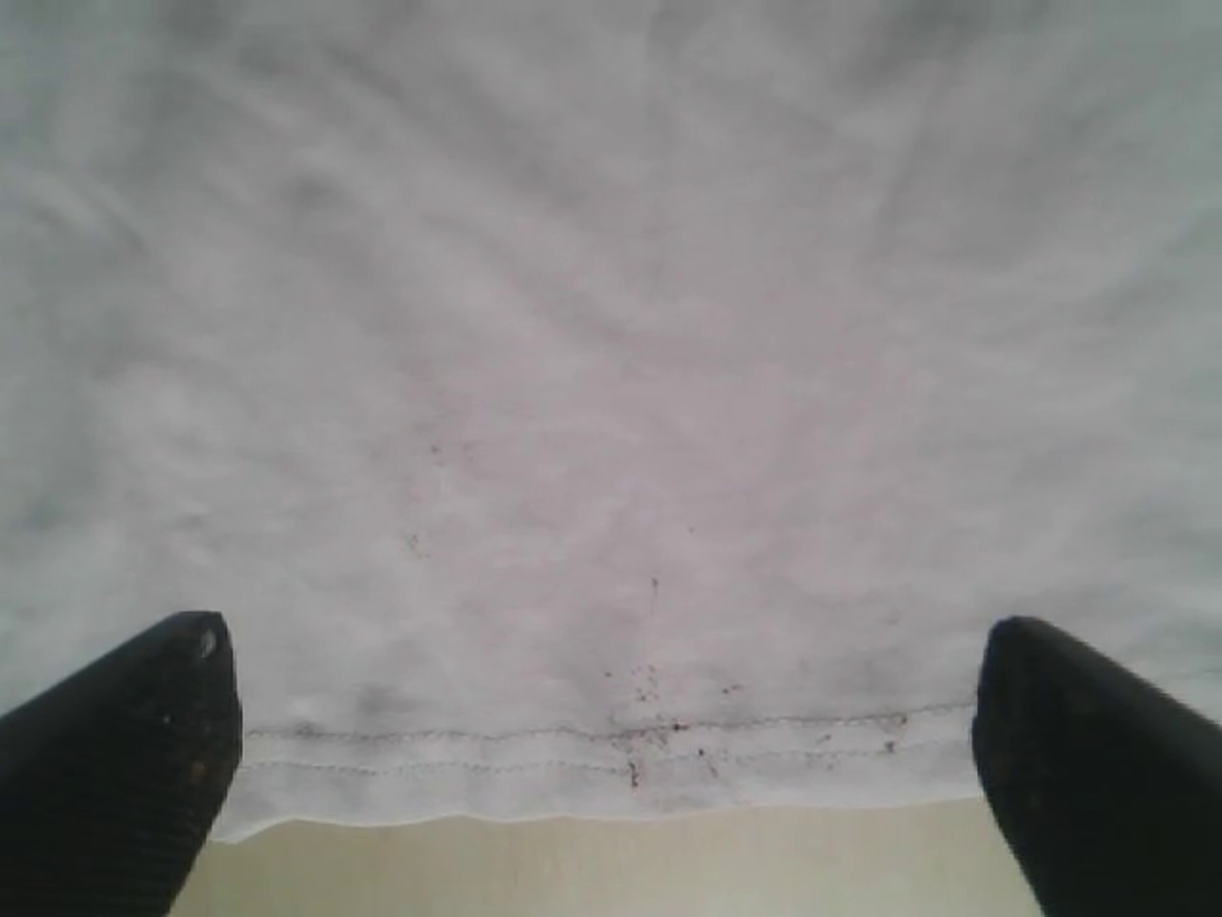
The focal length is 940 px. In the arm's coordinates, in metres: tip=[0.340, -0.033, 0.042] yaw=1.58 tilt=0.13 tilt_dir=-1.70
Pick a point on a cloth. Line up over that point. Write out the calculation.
Cloth: pixel (608, 386)
Going straight down, the gripper lands at: (642, 496)
Error right in the picture ≈ -0.008 m
Error up in the picture ≈ 0.021 m
Picture right, in the arm's axes = (cos(yaw), sin(yaw)) = (cos(1.58), sin(1.58)) = (-0.009, 1.000)
Picture up, in the arm's axes = (-sin(yaw), cos(yaw)) = (-1.000, -0.009)
Move = error right × picture right + error up × picture up = -0.008 × (-0.009, 1.000) + 0.021 × (-1.000, -0.009) = (-0.021, -0.008) m
Goal = tip + move = (0.340, -0.033) + (-0.021, -0.008) = (0.319, -0.041) m
Length of the move = √((-0.021)² + (-0.008)²) = 0.022 m
Already lined up (within 0.02 m)? 0.022 ≥ 0.02, so no
